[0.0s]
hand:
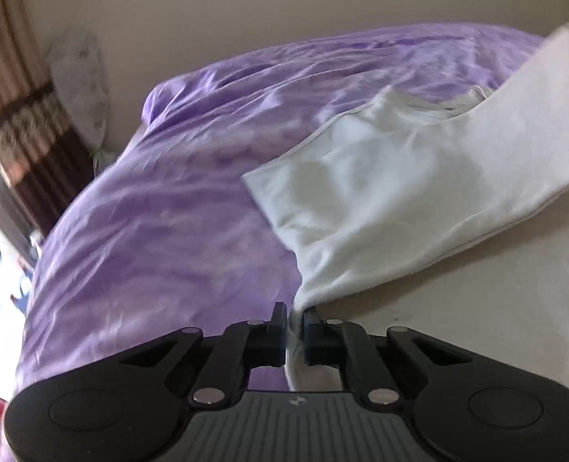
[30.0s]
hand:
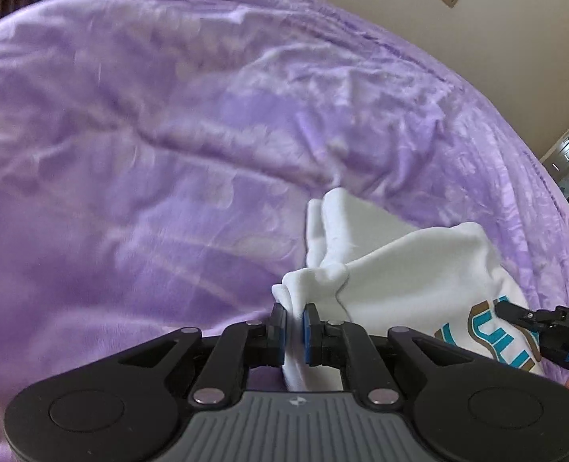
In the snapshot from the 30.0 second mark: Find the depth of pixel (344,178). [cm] 24.8
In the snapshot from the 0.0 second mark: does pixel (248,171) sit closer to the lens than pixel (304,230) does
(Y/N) N
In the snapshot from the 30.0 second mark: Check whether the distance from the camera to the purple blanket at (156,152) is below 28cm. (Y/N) Y
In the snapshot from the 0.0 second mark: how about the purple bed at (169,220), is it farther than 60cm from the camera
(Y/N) N
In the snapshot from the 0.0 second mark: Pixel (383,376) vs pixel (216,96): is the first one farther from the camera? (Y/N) N
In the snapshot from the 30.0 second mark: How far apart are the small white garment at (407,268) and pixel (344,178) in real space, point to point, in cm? 9.7
